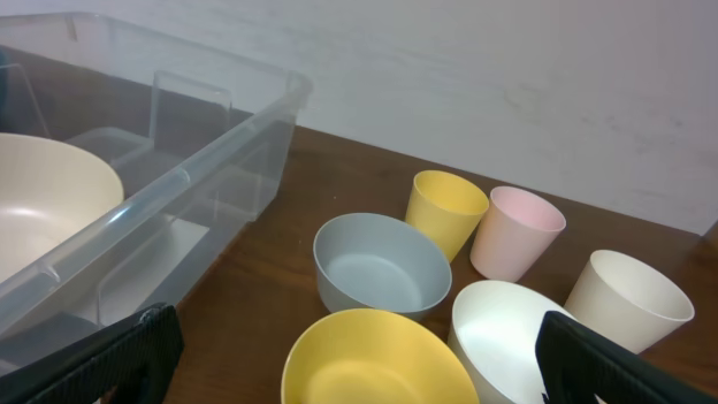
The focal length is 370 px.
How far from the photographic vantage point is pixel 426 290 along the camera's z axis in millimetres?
340

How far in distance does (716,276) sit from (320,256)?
569 mm

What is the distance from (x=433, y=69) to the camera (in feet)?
1.795

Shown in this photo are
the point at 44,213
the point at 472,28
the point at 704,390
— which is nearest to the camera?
the point at 44,213

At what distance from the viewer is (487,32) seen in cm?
51.4

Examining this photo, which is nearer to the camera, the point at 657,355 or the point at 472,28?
the point at 657,355

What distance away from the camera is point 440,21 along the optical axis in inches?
20.19

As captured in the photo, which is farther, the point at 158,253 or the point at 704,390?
the point at 704,390

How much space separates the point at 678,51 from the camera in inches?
19.69

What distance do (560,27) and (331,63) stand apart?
0.318 meters

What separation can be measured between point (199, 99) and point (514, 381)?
16.01 inches

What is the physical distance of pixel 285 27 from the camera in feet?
1.770

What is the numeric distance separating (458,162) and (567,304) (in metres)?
0.317

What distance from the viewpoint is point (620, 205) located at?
0.623 m

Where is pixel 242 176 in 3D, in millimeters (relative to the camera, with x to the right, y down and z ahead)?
(-95, -20, 300)

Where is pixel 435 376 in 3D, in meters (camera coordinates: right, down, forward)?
(0.051, 0.117, 0.250)

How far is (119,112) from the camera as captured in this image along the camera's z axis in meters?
0.433

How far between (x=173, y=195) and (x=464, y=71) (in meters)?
0.474

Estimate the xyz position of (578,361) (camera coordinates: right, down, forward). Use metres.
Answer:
(0.045, 0.033, 0.077)

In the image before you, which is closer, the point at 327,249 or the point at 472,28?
the point at 327,249

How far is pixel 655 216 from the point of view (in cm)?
62.7

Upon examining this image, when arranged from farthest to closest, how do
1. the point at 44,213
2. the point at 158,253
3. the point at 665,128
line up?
the point at 665,128 → the point at 44,213 → the point at 158,253

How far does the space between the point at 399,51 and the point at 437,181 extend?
0.808ft
